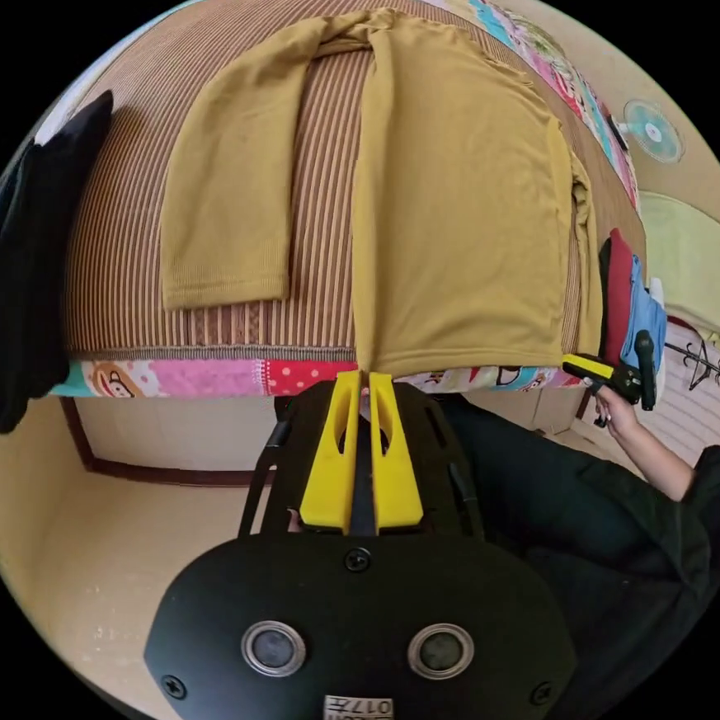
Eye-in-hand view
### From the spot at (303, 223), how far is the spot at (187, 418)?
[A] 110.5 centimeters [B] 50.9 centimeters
A

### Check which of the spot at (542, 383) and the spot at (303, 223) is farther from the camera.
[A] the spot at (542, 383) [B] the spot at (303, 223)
A

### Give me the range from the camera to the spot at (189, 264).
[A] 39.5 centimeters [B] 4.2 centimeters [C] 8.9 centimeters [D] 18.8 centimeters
D

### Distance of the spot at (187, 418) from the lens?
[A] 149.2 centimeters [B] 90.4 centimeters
B

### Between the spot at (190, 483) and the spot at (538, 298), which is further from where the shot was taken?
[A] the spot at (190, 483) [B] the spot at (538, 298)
A

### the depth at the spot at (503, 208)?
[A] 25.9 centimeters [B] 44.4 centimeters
A

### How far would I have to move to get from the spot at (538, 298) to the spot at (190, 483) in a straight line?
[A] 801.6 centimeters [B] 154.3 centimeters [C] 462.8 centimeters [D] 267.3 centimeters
B

